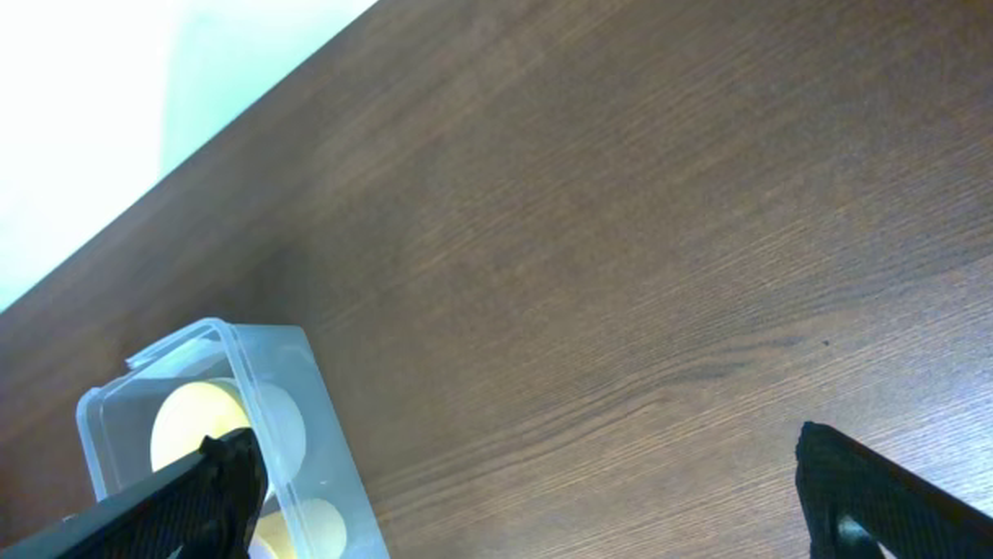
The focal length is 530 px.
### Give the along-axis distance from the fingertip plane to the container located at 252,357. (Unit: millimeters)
270

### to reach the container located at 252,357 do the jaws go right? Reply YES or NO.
NO

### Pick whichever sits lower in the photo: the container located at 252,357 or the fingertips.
the fingertips

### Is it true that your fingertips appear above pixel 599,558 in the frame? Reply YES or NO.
YES

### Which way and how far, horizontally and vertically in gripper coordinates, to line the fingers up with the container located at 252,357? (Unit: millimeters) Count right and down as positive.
-209, 167

